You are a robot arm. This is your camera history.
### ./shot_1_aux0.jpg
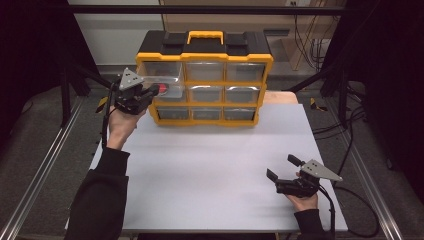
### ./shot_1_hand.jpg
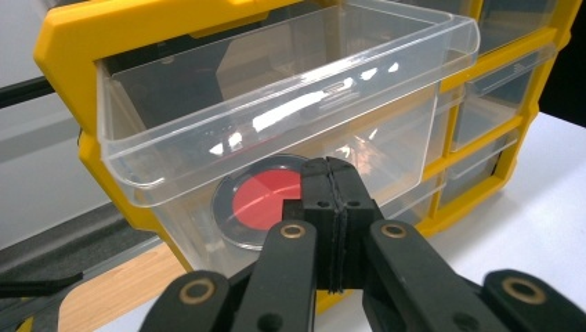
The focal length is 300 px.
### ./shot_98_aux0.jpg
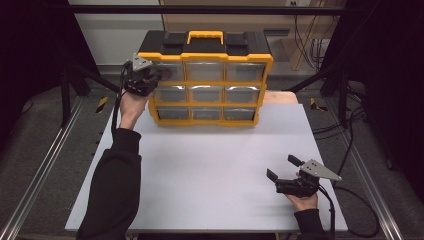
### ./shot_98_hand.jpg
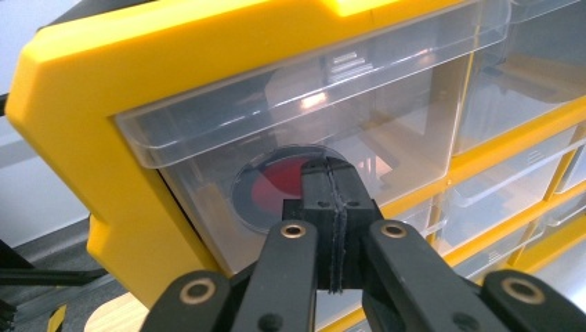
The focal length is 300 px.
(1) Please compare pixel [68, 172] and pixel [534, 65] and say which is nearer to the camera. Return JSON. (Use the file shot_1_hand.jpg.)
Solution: {"value": "pixel [534, 65]"}
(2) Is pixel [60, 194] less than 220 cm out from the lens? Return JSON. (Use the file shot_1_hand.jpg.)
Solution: {"value": true}
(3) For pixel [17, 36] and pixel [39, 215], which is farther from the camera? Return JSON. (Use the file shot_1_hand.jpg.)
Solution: {"value": "pixel [39, 215]"}
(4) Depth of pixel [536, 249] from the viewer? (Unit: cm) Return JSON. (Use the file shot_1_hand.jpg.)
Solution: {"value_cm": 34.0}
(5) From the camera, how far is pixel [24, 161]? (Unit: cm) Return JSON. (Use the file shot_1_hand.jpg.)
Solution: {"value_cm": 110.8}
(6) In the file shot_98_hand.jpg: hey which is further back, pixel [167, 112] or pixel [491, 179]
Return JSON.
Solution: {"value": "pixel [491, 179]"}
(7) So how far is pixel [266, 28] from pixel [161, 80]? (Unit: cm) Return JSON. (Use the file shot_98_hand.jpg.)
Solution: {"value_cm": 2.7}
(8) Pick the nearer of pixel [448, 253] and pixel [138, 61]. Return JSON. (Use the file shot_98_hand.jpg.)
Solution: {"value": "pixel [138, 61]"}
